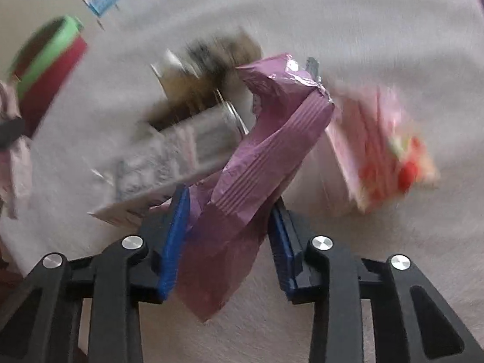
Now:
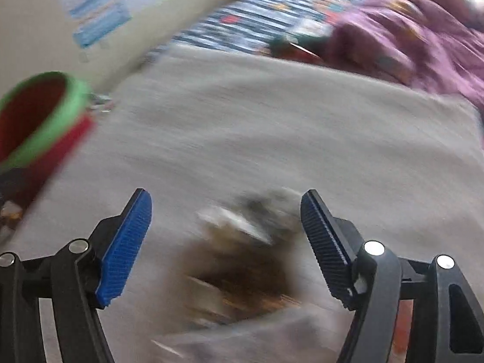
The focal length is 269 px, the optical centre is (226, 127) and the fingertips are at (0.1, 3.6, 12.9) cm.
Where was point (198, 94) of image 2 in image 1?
out of view
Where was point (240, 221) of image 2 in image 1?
[181, 64]
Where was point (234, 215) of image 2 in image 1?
[178, 61]
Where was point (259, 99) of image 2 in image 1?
out of view
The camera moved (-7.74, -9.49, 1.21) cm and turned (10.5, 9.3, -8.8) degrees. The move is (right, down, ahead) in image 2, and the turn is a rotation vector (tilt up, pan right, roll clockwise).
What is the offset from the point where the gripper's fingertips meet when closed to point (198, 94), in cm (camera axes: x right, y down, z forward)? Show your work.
Same point in image 1: out of view, so can't triangulate
Depth by eye ~ 36.0 cm
Right of the camera = (x - centre x) * depth / focal length = (198 - 226) * 36.0 / 269 = -3.7 cm
Down from the camera = (y - centre y) * depth / focal length = (94 - 127) * 36.0 / 269 = -4.4 cm
Offset = (right, down, depth) - fingertips = (-3.7, -4.4, 36.0) - (0.1, 3.6, 12.9) = (-3.8, -8.0, 23.1) cm
Between the fingers? no
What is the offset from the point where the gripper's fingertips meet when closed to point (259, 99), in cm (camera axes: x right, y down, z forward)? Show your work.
Same point in image 1: out of view, so can't triangulate
Depth by eye ~ 33.9 cm
Right of the camera = (x - centre x) * depth / focal length = (259 - 226) * 33.9 / 269 = 4.2 cm
Down from the camera = (y - centre y) * depth / focal length = (99 - 127) * 33.9 / 269 = -3.5 cm
Offset = (right, down, depth) - fingertips = (4.2, -3.5, 33.9) - (0.1, 3.6, 12.9) = (4.1, -7.1, 21.0) cm
Between the fingers? no
